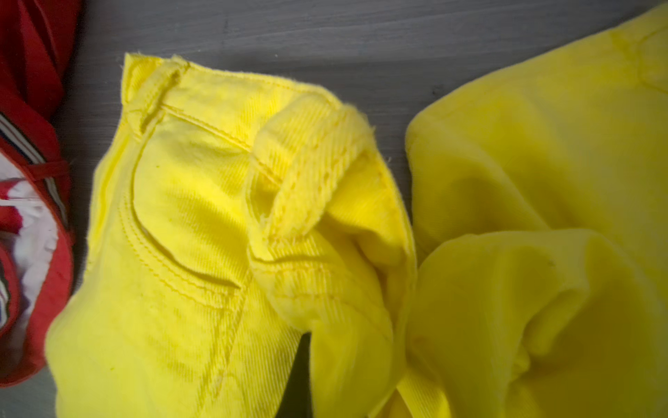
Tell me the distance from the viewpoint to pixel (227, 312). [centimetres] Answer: ~10.2 cm.
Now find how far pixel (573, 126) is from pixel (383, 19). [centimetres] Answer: ~14.4 cm.
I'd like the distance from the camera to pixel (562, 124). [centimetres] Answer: ~13.7 cm.
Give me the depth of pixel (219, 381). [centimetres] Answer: ~10.0 cm.
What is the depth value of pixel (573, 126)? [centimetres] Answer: ~13.6 cm.
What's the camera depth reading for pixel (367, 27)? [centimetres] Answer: ~18.6 cm.
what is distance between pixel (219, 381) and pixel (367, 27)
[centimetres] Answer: ~23.5 cm.
